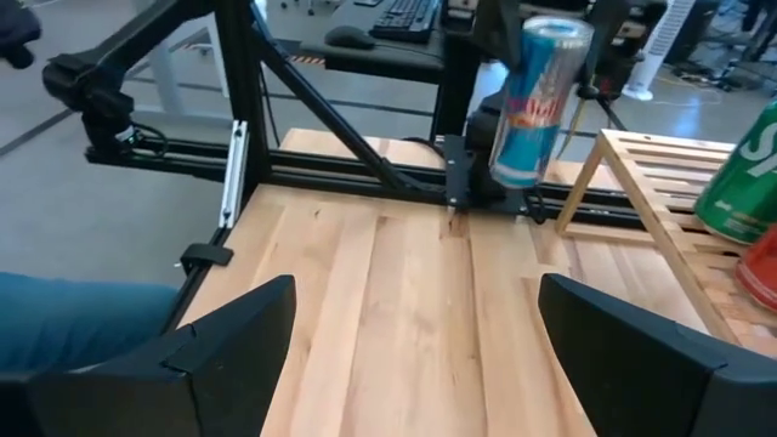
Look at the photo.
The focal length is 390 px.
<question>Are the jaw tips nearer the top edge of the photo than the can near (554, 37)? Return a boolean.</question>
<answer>False</answer>
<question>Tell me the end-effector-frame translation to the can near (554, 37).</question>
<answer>11.5cm right; 8.2cm up; 22.5cm forward</answer>
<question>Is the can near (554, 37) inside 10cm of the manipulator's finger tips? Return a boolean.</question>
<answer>False</answer>
